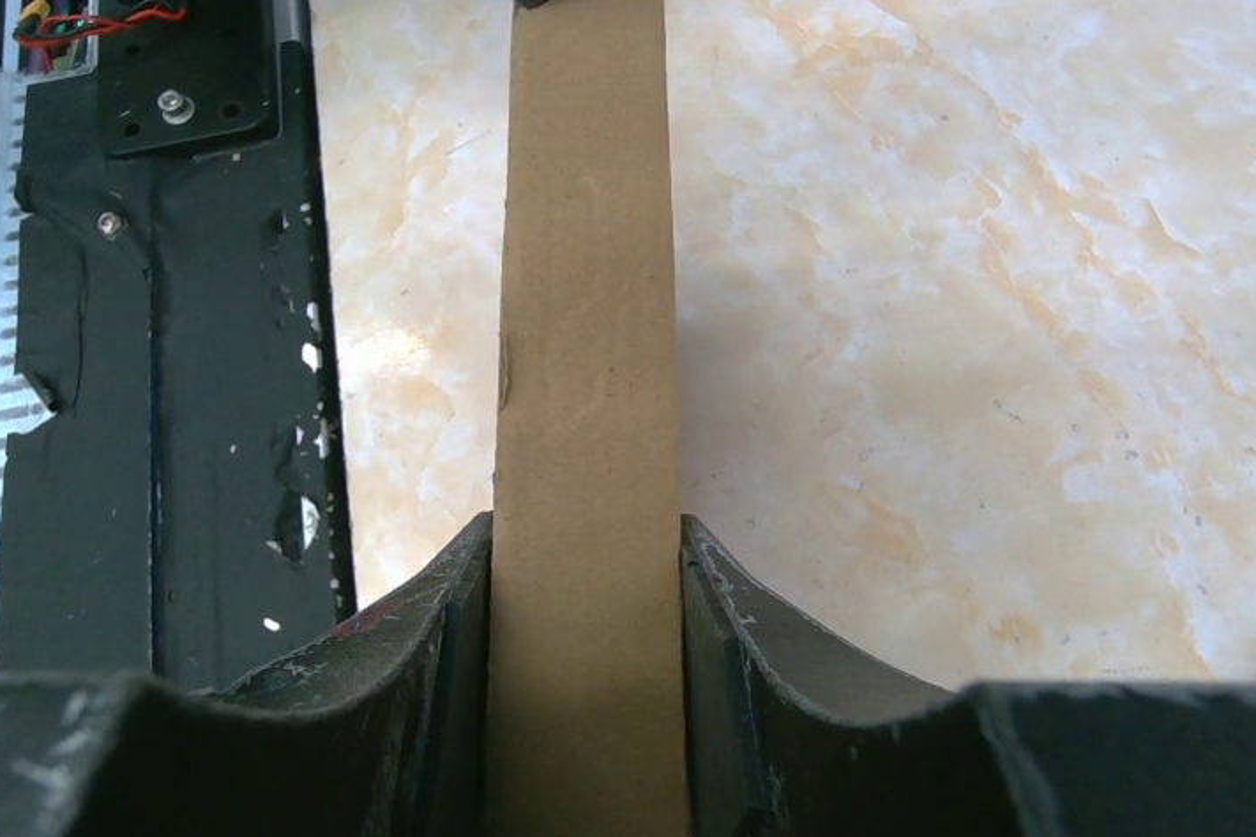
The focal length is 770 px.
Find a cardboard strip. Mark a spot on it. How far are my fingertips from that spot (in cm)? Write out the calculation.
Where the fingertips would meet: at (590, 533), depth ≈ 14.9 cm
Cardboard strip: at (587, 678), depth ≈ 11.3 cm
Forward = object depth − fingertip depth = 11.3 − 14.9 = -3.6 cm
Right of the fingertips ≈ 0.0 cm
Down from the fingertips ≈ 1.7 cm
Distance = √(forward² + right² + down²) = √((-3.6)² + 0.0² + 1.7²) = 4.0 cm
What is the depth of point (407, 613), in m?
0.10
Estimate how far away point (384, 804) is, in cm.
6.2
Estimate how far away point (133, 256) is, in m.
0.29
